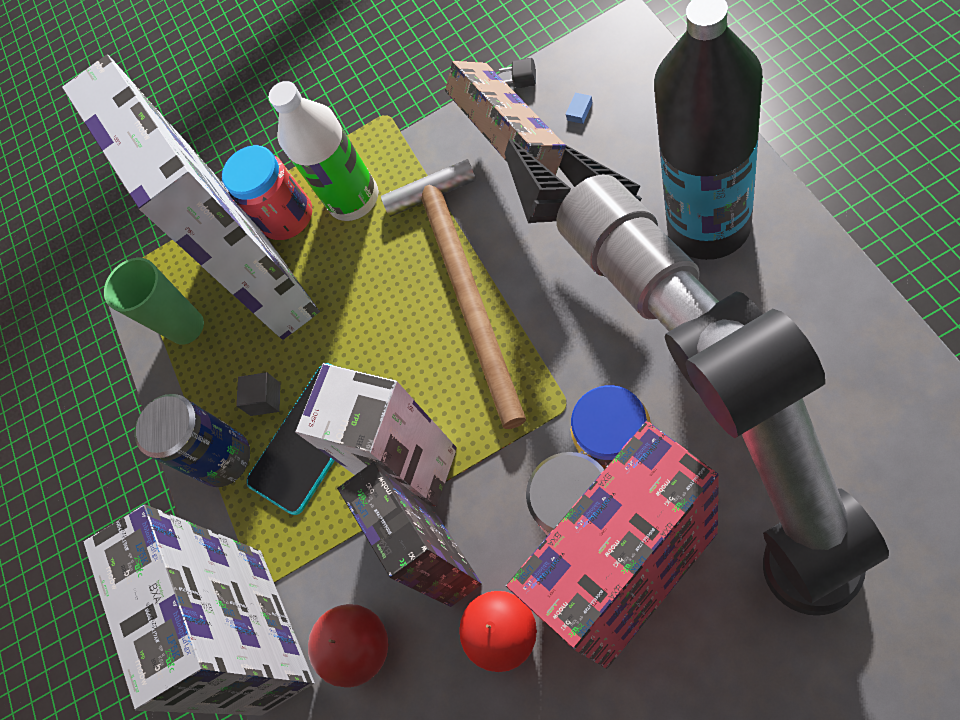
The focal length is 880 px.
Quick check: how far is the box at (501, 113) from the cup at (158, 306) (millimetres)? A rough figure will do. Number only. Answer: 423
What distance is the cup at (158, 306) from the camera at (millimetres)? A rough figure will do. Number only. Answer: 956
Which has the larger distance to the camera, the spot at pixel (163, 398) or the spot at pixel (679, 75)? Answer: spot at pixel (163, 398)
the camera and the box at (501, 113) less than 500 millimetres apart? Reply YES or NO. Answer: NO.
